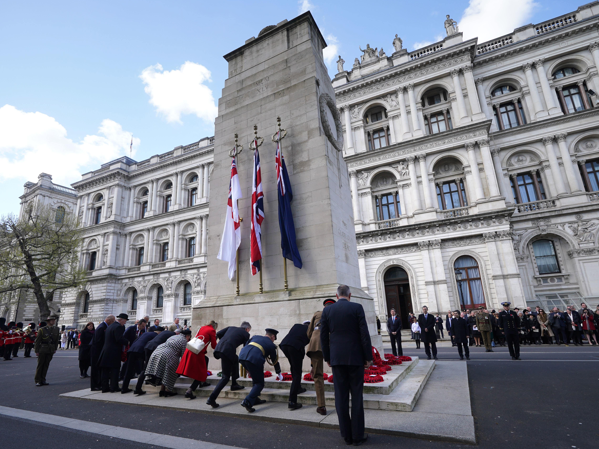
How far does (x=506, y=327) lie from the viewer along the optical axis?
34.7 ft

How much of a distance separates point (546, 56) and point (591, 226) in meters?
13.9

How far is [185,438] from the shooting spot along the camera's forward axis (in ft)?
14.4

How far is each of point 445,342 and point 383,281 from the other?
262 inches

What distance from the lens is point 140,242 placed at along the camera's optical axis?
41.3 metres

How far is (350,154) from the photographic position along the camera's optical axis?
2802 cm

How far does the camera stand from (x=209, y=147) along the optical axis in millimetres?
39553

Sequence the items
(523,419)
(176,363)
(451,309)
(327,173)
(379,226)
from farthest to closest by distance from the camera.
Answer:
1. (379,226)
2. (451,309)
3. (327,173)
4. (176,363)
5. (523,419)

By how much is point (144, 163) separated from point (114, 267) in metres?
14.2

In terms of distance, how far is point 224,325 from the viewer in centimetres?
808

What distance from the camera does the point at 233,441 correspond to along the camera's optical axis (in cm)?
421

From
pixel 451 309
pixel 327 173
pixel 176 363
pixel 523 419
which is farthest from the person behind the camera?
pixel 451 309

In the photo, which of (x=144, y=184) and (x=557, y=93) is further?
(x=144, y=184)

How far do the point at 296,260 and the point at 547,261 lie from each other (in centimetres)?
2243

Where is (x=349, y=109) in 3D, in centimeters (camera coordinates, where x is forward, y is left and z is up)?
(2950, -443, 1016)

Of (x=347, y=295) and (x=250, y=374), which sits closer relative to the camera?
(x=347, y=295)

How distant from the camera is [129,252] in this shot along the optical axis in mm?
41000

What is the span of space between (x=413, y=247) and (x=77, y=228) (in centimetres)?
3306

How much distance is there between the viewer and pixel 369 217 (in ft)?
85.8

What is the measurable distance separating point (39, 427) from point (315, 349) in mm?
4506

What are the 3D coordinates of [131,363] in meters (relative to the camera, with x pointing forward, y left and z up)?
(7.72, 3.99, -3.30)

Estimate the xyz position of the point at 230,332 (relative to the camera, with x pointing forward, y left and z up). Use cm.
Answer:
(603, 128, -201)

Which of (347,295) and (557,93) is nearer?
(347,295)
